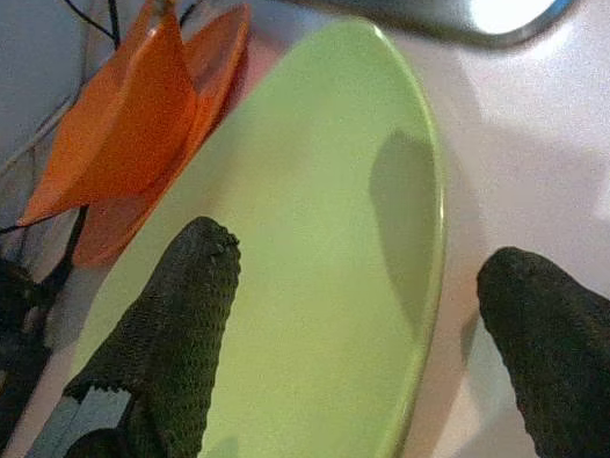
Calculate the distance from the point at (x=522, y=328) to the point at (x=8, y=205). (in meters)
0.600 m
Calculate the distance from the point at (x=80, y=421) to the point at (x=100, y=172). (in meters)
0.253 m
Calculate the distance from the point at (x=486, y=436) to the point at (x=91, y=404). (in meters)
0.086 m
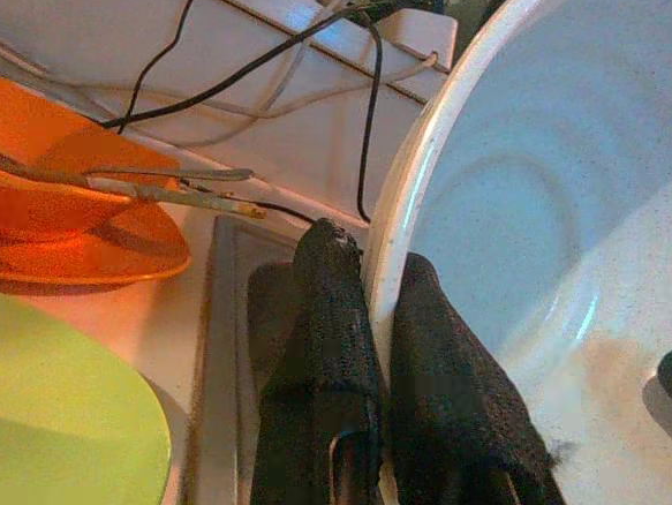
Calculate the distance from the point at (x=652, y=263) to the point at (x=536, y=186). (in meters)
0.054 m
Calculate the distance from the point at (x=164, y=30) to the point at (x=337, y=374). (in meters)
0.475 m
Calculate the distance from the point at (x=327, y=378) to the point at (x=655, y=287). (in meters)
0.147 m
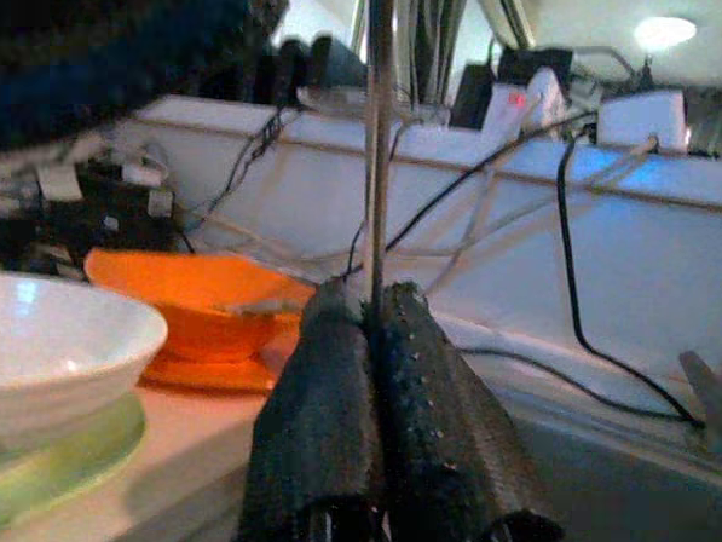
Calculate the distance from the point at (x=715, y=186) to the point at (x=571, y=70). (in meters)
0.190 m
Calculate the distance from the point at (x=593, y=93) to the point at (x=296, y=174). (in meters)
0.350 m
Calculate the distance from the point at (x=76, y=488) to the point at (x=117, y=457). (in meters)
0.023 m
